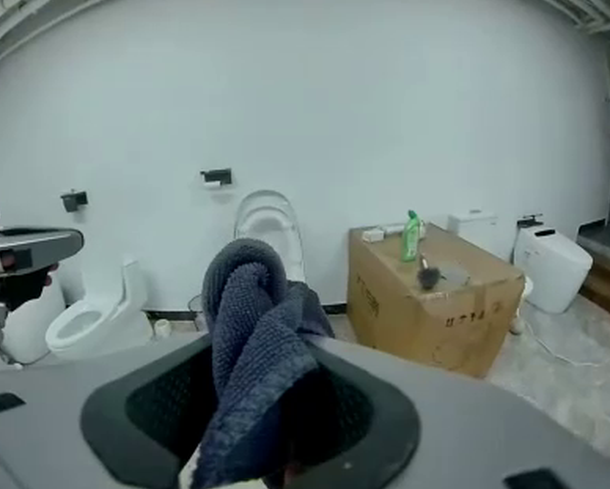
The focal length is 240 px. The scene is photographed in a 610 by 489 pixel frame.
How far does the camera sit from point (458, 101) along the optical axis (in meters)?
1.308

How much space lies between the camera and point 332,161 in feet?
4.416

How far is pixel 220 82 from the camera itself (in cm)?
109.7

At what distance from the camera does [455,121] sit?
4.433 ft

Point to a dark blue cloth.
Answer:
(253, 329)

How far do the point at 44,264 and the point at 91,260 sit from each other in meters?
1.409

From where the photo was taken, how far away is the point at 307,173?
1.354 metres

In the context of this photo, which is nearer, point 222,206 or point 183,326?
point 222,206

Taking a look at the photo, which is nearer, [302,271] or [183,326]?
[302,271]

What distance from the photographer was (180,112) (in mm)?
1119

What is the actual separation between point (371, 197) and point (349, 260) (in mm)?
416

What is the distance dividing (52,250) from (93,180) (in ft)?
5.300

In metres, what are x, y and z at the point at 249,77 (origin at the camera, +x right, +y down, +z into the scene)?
(-0.283, -0.937, 1.112)

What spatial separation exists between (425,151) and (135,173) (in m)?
1.844

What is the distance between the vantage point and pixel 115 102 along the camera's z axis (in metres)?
1.019

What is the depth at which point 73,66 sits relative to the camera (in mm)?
851

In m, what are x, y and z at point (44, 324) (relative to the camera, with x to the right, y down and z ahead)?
(-1.689, 0.623, 0.991)
